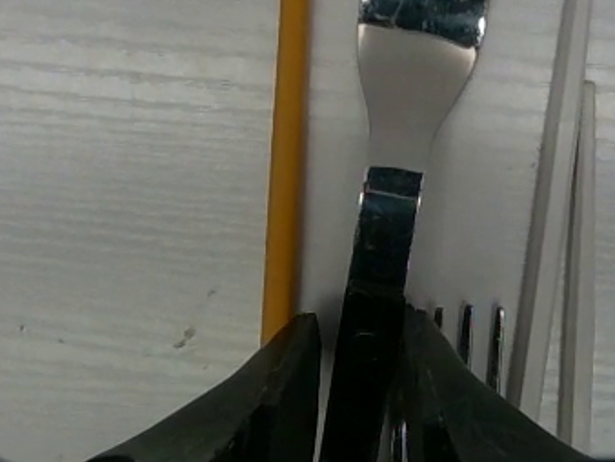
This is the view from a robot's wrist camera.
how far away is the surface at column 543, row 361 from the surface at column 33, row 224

11.4 cm

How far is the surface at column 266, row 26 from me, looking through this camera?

14.4 cm

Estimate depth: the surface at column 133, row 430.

17.2 cm

